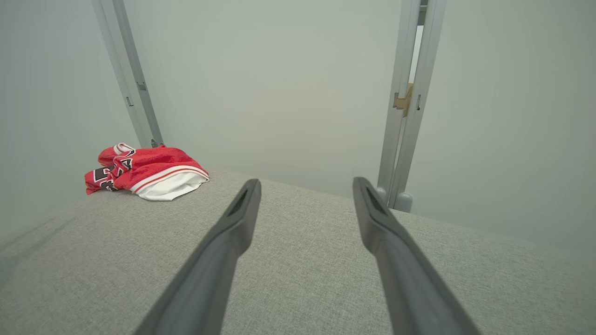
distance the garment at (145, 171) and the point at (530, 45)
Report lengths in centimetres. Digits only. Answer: 74.0
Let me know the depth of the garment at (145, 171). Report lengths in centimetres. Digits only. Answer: 41.4
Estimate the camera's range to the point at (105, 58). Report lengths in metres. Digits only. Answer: 0.779
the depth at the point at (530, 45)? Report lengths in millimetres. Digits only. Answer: 399
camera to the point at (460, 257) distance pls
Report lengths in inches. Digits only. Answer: 10.7
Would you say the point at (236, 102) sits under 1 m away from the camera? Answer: yes
